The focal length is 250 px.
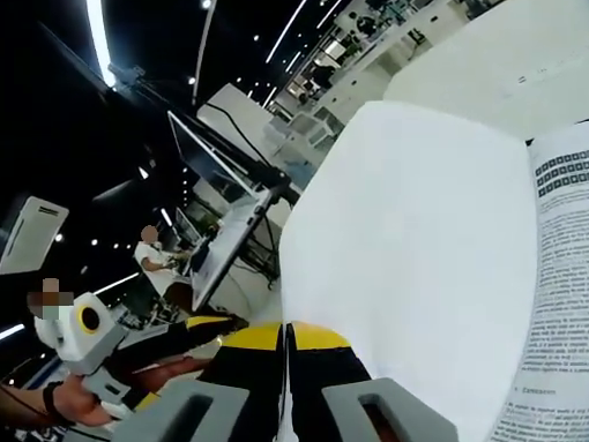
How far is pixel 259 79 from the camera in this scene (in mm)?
4821

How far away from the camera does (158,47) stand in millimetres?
2255

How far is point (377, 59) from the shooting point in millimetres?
2170

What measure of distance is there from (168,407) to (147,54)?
359.2 cm

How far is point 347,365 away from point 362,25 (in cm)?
571.4

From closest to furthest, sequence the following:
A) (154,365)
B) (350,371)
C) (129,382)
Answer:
1. (350,371)
2. (129,382)
3. (154,365)

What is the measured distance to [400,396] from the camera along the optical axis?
0.055 metres

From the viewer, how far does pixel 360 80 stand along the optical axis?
6.928ft

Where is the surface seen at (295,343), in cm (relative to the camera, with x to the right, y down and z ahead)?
(0.1, 5.1, 9.4)

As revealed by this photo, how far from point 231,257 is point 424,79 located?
65.5cm

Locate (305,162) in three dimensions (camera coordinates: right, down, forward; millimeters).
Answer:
(181, -944, 3846)

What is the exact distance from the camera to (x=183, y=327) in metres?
0.214

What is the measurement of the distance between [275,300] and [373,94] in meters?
2.387

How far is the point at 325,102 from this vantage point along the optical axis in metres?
2.785

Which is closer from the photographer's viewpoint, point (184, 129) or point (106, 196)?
point (184, 129)

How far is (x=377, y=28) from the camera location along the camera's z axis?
11.960 feet

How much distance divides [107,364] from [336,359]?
232 millimetres

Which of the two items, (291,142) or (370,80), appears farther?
(291,142)

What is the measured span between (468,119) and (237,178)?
39.5cm

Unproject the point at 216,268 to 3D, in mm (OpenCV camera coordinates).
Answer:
(-146, 89, 437)

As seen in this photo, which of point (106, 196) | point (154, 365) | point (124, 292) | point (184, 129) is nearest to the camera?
point (154, 365)

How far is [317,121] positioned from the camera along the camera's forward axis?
9.717 feet

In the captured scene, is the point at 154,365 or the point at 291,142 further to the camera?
the point at 291,142
